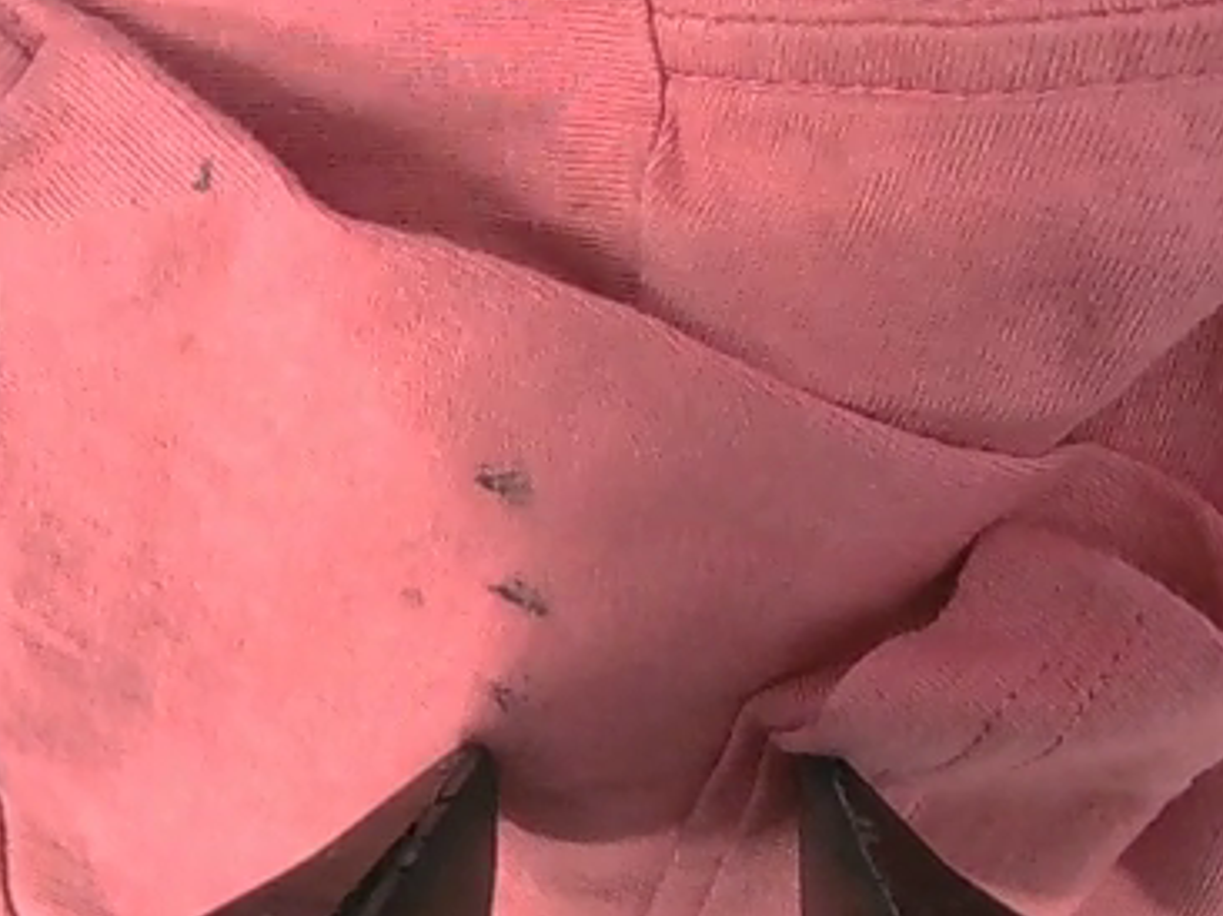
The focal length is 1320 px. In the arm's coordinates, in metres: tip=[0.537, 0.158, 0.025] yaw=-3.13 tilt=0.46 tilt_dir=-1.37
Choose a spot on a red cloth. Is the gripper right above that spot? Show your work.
Red cloth: at (629, 302)
Going straight down, the gripper lands at: (641, 778)
Offset right in the picture ~ 0.001 m
Offset up in the picture ~ 0.054 m
Picture right, in the arm's axes = (cos(yaw), sin(yaw)) = (cos(-3.13), sin(-3.13)) = (-1.000, -0.012)
Picture up, in the arm's axes = (-sin(yaw), cos(yaw)) = (0.012, -1.000)
Move = offset right * picture right + offset up * picture up = 0.001 * (-1.000, -0.012) + 0.054 * (0.012, -1.000) = (0.000, -0.054) m
Goal = tip + move = (0.537, 0.158) + (0.000, -0.054) = (0.537, 0.104) m
Distance to move = sqrt(0.000**2 + (-0.054)**2) = 0.054 m
Lined up (within 0.02 m)? 0.054 >= 0.02, so no
